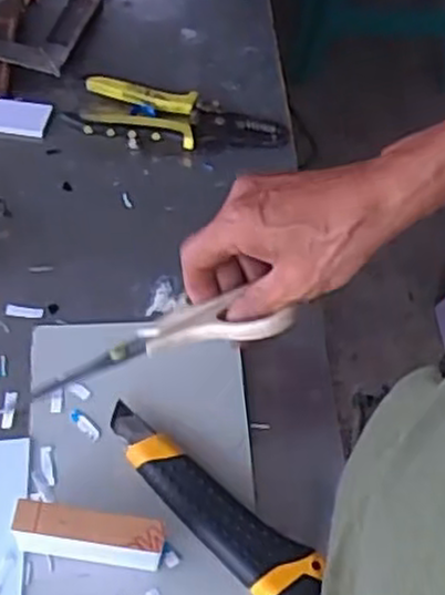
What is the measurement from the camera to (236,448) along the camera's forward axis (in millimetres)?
524

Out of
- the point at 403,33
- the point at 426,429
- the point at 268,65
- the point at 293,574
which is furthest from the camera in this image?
the point at 403,33

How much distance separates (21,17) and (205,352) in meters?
0.360

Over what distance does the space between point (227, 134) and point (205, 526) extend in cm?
31.6

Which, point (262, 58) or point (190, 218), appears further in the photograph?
point (262, 58)

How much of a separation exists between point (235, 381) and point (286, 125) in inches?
9.51

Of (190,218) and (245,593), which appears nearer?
(245,593)

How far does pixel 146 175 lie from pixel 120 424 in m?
0.215

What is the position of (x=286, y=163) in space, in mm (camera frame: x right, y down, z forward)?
(50, -107, 660)

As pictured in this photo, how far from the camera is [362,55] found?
173.3cm

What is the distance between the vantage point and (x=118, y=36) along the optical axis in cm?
70.4

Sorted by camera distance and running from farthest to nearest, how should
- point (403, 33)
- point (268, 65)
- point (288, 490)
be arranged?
point (403, 33) > point (268, 65) > point (288, 490)

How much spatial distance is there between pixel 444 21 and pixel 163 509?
61.17 inches

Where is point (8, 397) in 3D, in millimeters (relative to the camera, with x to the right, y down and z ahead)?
(-138, 64, 524)

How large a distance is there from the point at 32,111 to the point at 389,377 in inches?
38.12

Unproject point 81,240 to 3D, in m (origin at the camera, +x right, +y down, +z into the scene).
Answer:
(-0.104, -0.041, 0.599)

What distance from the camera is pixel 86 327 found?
556 millimetres

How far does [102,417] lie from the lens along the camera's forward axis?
20.41 inches

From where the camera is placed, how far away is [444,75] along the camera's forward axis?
1791 mm

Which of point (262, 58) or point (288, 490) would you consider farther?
point (262, 58)

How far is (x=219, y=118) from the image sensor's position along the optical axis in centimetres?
65.9

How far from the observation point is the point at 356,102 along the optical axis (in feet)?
5.696

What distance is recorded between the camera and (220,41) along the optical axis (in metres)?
0.709
